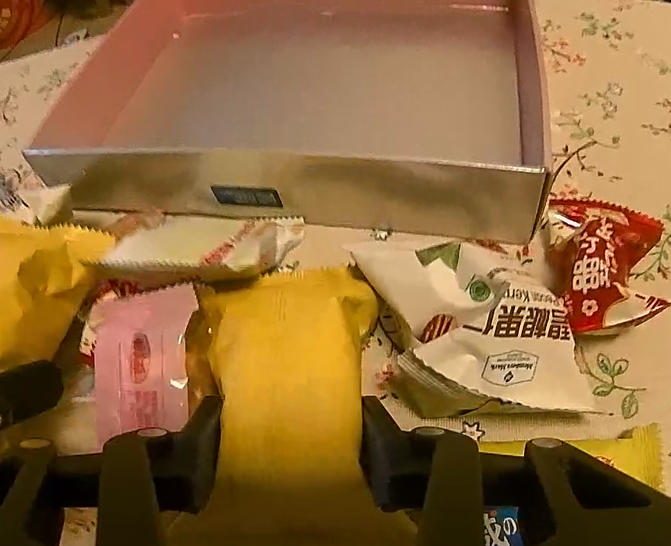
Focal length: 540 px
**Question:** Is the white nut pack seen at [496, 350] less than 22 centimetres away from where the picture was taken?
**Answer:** Yep.

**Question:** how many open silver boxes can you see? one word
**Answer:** one

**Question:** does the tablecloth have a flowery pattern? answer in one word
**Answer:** yes

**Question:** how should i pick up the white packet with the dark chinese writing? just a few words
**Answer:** pinch gently, don't crush it

